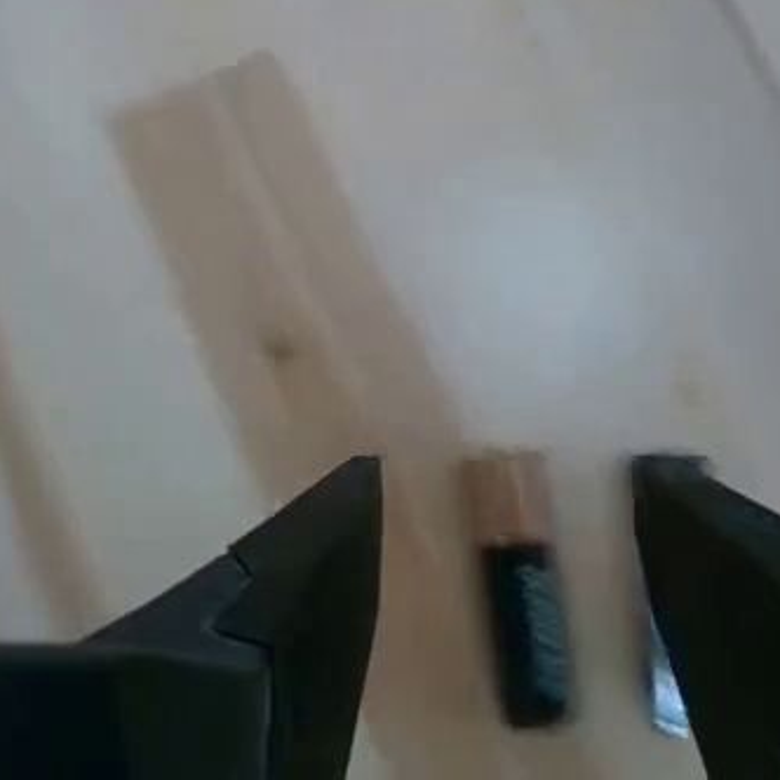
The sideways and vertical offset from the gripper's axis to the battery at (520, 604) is 4 millimetres right and 32 millimetres down.
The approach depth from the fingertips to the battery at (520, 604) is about 14 millimetres.
